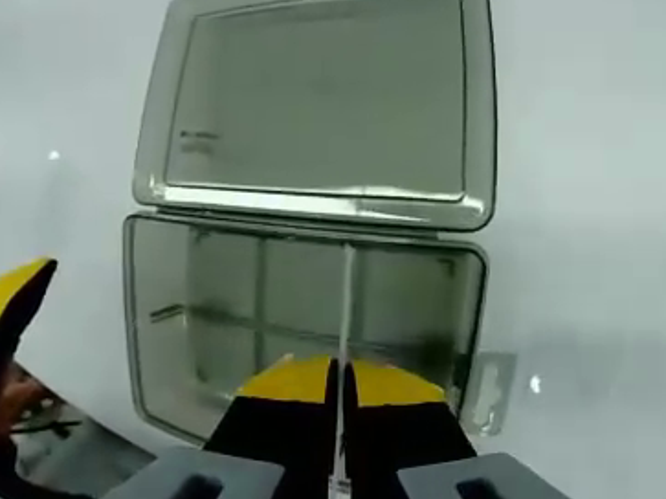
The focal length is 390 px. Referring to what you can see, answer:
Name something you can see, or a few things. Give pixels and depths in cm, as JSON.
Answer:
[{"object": "divider", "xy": [349, 298], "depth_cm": 18.3}, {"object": "box", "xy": [195, 290], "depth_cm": 21.4}]

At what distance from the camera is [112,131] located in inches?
8.89

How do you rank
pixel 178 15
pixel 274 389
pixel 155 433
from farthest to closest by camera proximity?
pixel 155 433, pixel 178 15, pixel 274 389

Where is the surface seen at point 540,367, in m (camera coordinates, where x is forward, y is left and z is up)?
(0.162, -0.098, -0.061)

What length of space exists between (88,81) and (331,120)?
21.4 centimetres

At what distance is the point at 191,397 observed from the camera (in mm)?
226

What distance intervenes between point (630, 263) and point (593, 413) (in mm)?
80

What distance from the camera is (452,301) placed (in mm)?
170

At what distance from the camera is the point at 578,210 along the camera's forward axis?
0.487ft

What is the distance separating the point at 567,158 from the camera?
5.80 inches

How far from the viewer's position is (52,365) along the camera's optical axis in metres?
0.287

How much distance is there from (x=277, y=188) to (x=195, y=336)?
0.374ft

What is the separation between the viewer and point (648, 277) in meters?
0.140

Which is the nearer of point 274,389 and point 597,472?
point 274,389

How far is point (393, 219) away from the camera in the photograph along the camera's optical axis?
14.1 cm

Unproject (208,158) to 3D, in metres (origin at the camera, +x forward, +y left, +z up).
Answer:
(0.170, 0.058, 0.041)

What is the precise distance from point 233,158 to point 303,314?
3.28 inches

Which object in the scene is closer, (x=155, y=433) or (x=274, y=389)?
(x=274, y=389)
